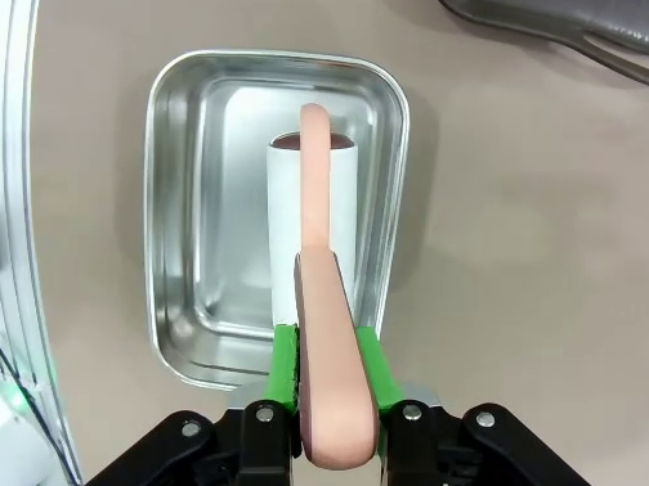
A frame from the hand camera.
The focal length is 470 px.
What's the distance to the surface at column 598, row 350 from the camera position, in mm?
Approximately 308 millimetres
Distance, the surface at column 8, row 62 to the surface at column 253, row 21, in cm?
Approximately 33.8 centimetres
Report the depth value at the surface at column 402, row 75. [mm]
Approximately 259 millimetres
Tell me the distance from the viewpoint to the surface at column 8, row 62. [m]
Approximately 0.396 metres
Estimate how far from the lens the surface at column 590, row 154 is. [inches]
Approximately 10.5 inches
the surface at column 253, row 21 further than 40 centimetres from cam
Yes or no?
No
